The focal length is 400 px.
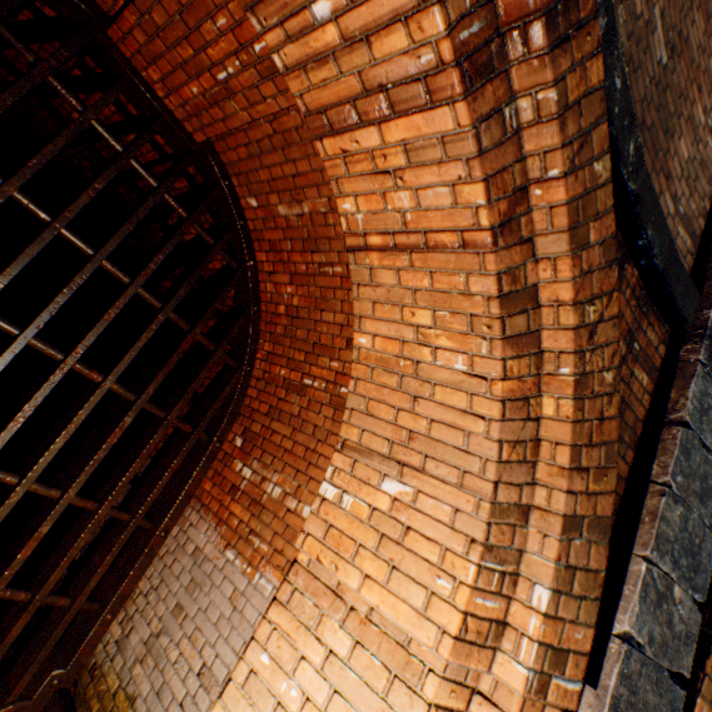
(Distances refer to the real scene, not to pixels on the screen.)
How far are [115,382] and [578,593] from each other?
330 cm

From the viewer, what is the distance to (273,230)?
3410 mm

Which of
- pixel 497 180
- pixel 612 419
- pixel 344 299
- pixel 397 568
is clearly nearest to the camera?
pixel 497 180

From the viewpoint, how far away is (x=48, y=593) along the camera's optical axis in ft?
9.85

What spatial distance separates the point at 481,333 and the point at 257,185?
2473 mm

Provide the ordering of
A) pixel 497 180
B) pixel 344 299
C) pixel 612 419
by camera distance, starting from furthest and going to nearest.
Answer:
pixel 344 299, pixel 612 419, pixel 497 180

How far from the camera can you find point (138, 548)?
351cm

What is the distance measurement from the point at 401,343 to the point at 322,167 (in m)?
1.52

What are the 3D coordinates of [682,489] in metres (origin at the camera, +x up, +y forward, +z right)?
(-0.71, 2.14, 1.74)

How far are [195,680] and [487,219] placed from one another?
3324 mm

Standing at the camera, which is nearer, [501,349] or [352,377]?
[501,349]

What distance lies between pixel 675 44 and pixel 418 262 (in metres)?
2.48

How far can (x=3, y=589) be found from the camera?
110 inches

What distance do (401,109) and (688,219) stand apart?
98.3 inches

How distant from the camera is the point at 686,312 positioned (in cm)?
243

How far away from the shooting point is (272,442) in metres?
3.47

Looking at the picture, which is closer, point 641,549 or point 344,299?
point 641,549

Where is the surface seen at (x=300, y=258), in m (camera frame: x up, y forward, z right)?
(0.80, 3.29, -0.45)

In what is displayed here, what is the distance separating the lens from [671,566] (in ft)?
6.69

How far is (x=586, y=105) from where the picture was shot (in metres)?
1.49

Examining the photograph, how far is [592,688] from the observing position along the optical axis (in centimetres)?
180

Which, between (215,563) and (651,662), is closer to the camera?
(651,662)

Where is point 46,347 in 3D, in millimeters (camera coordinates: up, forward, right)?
(62, 2796, -2156)
